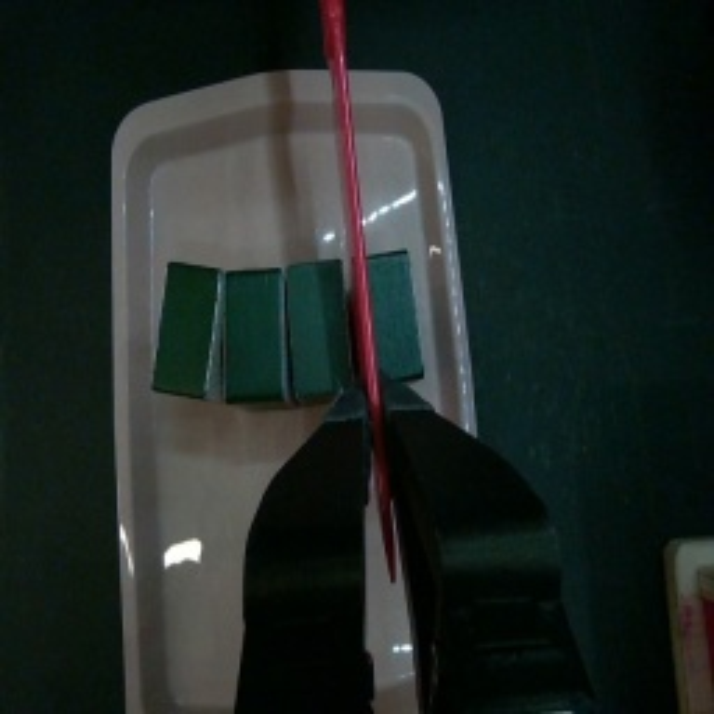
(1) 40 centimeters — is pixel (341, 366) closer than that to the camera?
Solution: Yes
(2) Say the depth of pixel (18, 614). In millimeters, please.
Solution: About 175 millimeters.
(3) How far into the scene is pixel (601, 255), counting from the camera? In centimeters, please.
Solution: It's about 20.3 centimeters away.
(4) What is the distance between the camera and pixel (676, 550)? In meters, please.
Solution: Looks like 0.183 meters.
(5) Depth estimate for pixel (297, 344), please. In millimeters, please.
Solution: The depth is 155 millimeters.
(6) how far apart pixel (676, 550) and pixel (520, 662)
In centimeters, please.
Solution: Around 16.1 centimeters.
